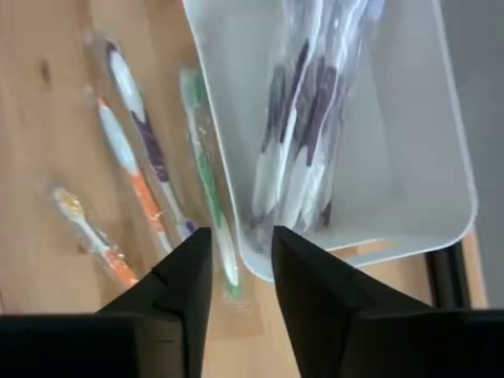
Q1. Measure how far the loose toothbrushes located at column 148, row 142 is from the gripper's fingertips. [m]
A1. 0.183

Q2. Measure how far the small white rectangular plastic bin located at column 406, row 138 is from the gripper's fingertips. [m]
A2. 0.184

